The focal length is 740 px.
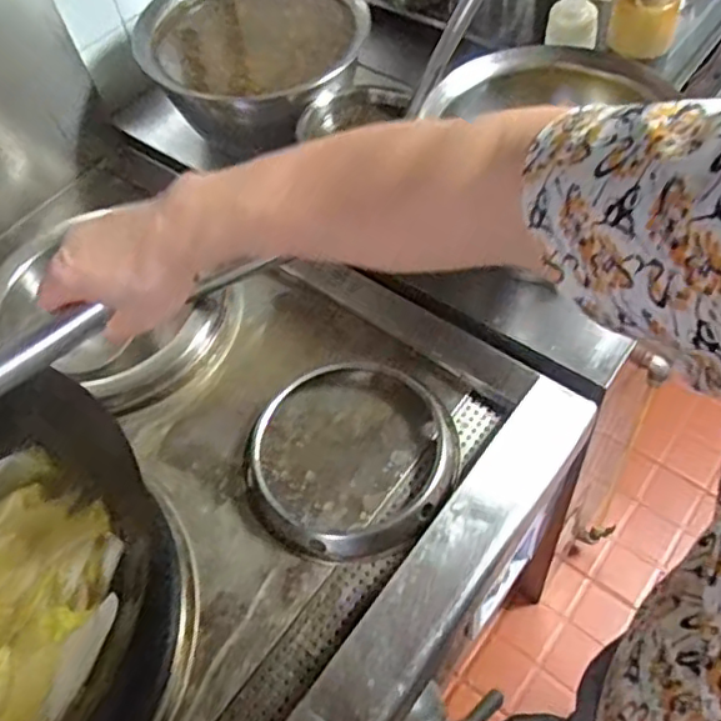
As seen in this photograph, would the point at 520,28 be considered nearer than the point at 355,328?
No

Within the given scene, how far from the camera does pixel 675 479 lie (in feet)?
5.001

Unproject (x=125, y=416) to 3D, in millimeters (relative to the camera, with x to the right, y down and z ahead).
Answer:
(-261, 62, 840)

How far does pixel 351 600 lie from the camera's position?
2.323ft

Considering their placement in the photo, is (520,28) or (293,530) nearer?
(293,530)

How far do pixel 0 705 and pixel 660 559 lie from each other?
1243 mm

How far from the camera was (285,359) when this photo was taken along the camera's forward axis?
86.7 cm

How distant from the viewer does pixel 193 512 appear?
776mm

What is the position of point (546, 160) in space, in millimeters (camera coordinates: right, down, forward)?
(94, -101, 364)

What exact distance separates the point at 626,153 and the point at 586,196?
2.6 cm

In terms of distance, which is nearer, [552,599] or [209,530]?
[209,530]

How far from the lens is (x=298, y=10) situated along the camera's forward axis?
0.902 m

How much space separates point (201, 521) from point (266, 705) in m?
0.189

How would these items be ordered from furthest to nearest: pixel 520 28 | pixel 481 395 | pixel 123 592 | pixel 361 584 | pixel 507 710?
1. pixel 507 710
2. pixel 520 28
3. pixel 481 395
4. pixel 361 584
5. pixel 123 592

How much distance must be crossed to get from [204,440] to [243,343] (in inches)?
4.90

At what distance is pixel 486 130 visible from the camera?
40.3 cm

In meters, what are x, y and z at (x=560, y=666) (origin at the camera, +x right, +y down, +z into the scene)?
(0.365, 0.557, 1.351)

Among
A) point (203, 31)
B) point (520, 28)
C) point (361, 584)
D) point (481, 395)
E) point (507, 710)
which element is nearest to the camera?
point (361, 584)

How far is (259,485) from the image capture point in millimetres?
754

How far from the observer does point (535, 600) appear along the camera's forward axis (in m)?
1.402

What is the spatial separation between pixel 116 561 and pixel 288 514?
0.167m

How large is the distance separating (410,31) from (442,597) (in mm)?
835

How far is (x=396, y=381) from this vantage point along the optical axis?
816 mm
